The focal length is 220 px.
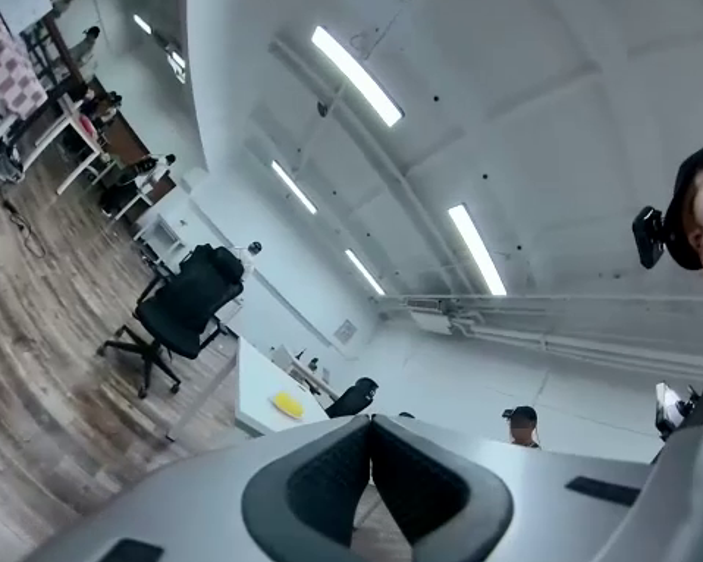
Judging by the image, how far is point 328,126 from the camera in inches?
127.73

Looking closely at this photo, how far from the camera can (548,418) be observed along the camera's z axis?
68.55 inches

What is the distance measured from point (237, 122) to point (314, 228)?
2.80m

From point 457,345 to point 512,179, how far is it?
2826 mm

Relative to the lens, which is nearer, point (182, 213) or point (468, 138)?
point (468, 138)

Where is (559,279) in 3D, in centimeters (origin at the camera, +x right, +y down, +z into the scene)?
(286.1, -9.1, 234.7)

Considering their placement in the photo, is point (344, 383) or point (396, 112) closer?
point (396, 112)

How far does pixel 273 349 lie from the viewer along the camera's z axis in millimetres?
4852

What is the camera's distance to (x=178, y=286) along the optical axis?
1.51 m

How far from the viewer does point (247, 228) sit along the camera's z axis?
481.9 centimetres

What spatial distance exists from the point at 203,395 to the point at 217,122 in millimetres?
4445

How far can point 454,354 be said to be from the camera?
3.53 m

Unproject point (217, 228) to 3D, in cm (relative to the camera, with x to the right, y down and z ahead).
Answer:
(-295.4, -120.9, 456.1)

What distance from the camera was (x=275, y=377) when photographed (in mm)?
1048

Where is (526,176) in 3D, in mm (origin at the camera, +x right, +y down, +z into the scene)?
(1949, -1244, 2011)

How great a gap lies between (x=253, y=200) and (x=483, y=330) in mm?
5358

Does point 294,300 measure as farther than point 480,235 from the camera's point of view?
Yes

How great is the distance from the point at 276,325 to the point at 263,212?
2.64 metres

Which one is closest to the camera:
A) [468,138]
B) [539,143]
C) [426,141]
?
[539,143]

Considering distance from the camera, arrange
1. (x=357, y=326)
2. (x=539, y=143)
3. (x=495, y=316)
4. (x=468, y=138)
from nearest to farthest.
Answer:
(x=539, y=143)
(x=468, y=138)
(x=495, y=316)
(x=357, y=326)

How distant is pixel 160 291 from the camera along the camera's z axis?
1.44m

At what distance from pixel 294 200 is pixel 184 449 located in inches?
196.95

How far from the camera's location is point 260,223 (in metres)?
4.94
